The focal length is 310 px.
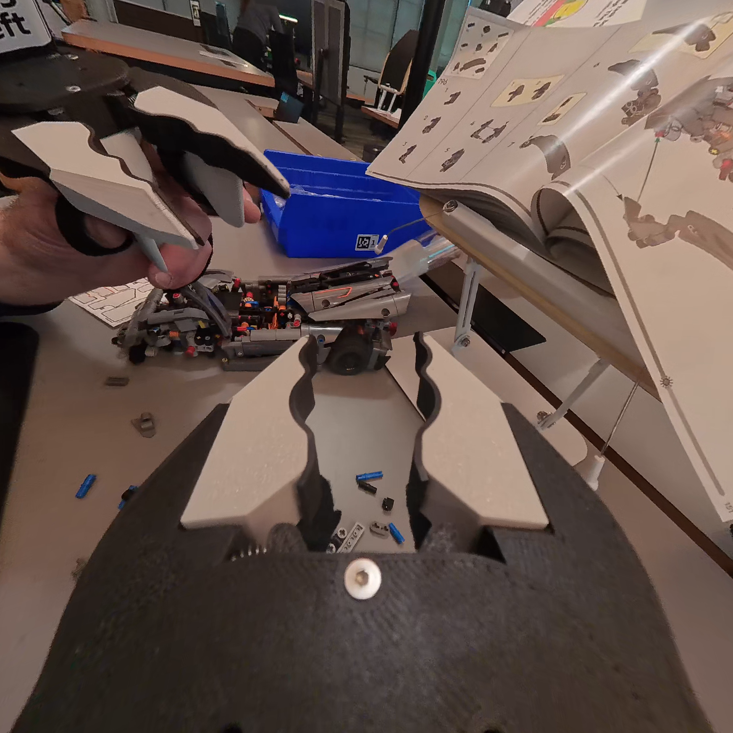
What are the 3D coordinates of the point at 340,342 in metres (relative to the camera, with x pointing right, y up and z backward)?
(-0.027, 0.025, -0.320)

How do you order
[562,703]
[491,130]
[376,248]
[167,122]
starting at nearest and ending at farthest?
[562,703] → [167,122] → [491,130] → [376,248]

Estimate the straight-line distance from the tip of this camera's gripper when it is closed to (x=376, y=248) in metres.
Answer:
0.289

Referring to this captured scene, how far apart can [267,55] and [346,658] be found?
5.364 metres

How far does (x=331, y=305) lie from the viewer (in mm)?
313

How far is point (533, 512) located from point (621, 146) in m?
0.221

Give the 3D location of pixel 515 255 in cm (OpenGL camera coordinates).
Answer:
(10.8, 8.0, -22.3)

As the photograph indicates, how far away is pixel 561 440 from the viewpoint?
34.0cm

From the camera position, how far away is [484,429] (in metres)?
0.083

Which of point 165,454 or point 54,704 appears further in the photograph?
point 165,454

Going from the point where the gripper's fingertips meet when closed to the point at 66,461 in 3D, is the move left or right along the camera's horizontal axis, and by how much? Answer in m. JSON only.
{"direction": "left", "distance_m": 0.226}

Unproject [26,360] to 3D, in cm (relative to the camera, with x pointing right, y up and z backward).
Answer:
(-30.2, 0.5, -27.3)

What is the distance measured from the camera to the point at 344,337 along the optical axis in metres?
0.321

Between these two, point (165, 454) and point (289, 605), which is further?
point (165, 454)

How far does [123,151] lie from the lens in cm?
17.1

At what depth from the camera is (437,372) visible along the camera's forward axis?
0.346 feet

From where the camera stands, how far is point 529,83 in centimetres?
28.2

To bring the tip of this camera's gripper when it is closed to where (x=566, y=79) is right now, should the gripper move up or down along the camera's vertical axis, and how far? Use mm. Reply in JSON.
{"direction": "up", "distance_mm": 222}

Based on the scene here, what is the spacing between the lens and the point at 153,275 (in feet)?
0.654

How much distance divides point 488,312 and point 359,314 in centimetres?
29.3

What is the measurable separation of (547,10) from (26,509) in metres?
0.646

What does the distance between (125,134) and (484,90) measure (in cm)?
32.8

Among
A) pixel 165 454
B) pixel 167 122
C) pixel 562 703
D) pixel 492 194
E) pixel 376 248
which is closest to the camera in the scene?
pixel 562 703

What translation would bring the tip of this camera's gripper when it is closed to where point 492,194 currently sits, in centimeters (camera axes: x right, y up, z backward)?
(9.2, 11.2, -7.4)

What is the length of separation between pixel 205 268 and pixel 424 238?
0.306m

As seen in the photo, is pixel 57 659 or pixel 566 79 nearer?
pixel 57 659

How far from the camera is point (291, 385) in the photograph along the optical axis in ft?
0.322
